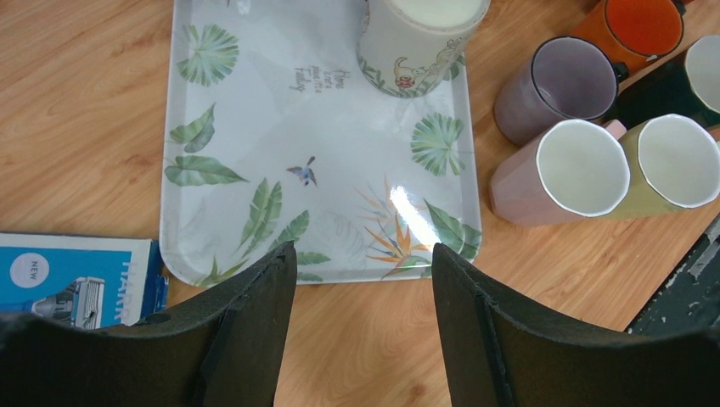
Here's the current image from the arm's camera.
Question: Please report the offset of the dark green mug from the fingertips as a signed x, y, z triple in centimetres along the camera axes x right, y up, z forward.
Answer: (29.1, 12.7, 18.8)

